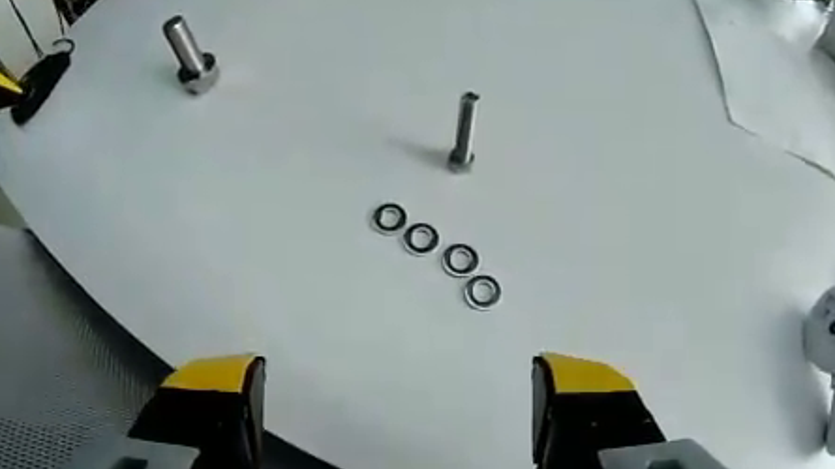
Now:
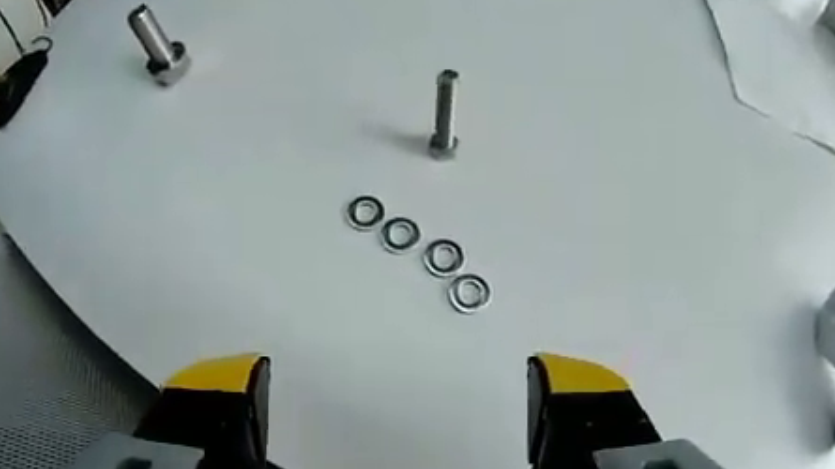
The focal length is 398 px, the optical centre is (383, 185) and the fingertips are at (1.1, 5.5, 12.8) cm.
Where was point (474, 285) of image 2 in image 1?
[488, 285]
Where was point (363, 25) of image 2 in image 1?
[385, 45]
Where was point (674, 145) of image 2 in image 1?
[670, 163]
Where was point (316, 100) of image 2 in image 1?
[342, 115]
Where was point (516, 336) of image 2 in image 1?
[524, 333]
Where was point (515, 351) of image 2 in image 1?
[521, 351]
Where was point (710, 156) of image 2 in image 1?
[703, 174]
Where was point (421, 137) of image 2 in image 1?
[441, 152]
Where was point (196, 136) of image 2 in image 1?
[225, 143]
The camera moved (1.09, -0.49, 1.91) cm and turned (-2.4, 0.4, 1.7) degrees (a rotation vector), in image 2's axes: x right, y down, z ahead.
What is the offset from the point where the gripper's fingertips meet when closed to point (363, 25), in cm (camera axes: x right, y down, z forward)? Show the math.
In image 1: (385, 45)
Lens distortion: too large to triangulate
Depth ≈ 28.2 cm
Right of the camera ≈ -1.5 cm
Down from the camera ≈ -12.1 cm
From the fingertips = (right, down, depth) - fingertips = (-1.5, -12.1, 28.2) - (1.1, 5.5, 12.8) = (-2.6, -17.6, 15.4) cm
If I closed now, would that point be between the fingertips? no
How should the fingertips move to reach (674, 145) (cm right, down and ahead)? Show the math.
In image 1: (670, 163)
Lens distortion: too large to triangulate
Depth ≈ 20.8 cm
Right of the camera ≈ 19.1 cm
Down from the camera ≈ -2.6 cm
From the fingertips = (right, down, depth) - fingertips = (19.1, -2.6, 20.8) - (1.1, 5.5, 12.8) = (18.0, -8.1, 8.0) cm
If I closed now, would that point be between the fingertips? no
